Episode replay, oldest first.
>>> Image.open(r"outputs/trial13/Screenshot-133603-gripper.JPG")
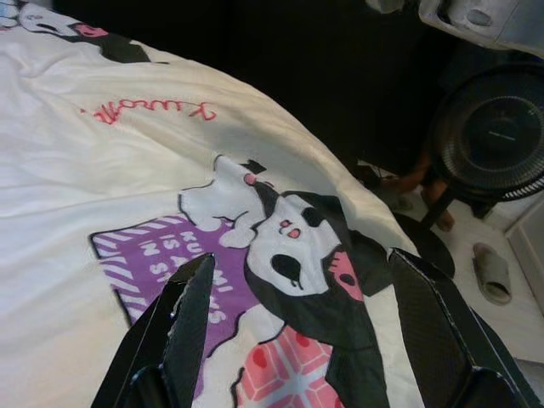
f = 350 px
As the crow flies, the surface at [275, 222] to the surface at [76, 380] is 15.6 cm.
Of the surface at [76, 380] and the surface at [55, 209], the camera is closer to the surface at [76, 380].
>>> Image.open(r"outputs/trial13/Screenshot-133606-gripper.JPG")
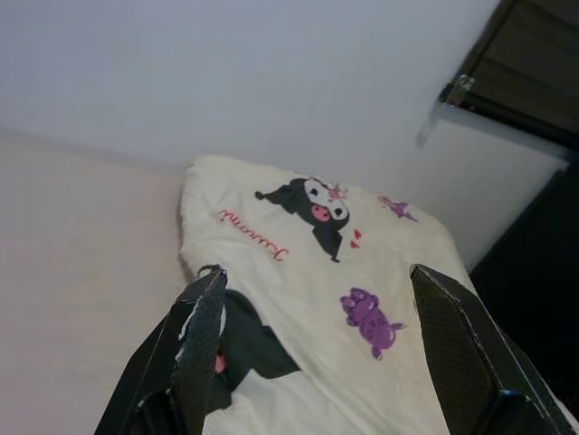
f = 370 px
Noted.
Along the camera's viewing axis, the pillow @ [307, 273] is 64.0 cm out.
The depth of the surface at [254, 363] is 44.0 cm.
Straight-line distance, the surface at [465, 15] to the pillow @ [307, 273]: 66.5 cm.
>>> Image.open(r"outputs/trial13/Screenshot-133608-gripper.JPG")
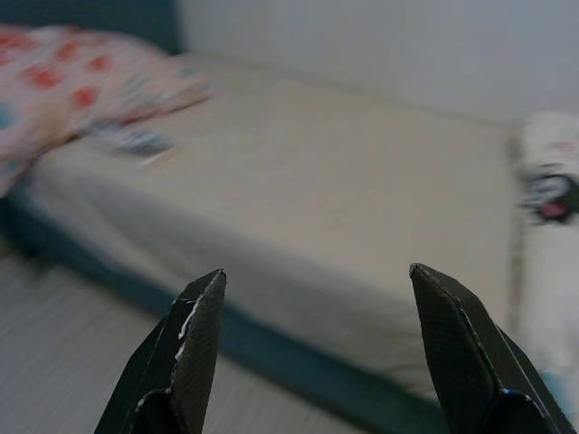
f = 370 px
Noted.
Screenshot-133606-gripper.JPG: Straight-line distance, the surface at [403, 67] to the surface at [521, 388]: 87.1 cm.
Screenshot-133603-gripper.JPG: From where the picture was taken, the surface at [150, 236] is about 22.5 cm away.
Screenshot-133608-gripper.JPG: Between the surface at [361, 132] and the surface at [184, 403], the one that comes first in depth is the surface at [184, 403].
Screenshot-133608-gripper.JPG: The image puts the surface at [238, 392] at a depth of 86.7 cm.
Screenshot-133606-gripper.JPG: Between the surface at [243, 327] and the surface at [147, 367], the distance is 40.9 cm.
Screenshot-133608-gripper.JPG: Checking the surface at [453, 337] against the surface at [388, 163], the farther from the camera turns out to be the surface at [388, 163].
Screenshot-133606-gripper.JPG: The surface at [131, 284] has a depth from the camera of 54.2 cm.
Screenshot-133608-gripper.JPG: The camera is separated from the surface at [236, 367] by 91.2 cm.
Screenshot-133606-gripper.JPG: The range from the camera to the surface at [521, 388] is 6.7 cm.
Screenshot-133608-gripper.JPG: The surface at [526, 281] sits 55.5 cm from the camera.
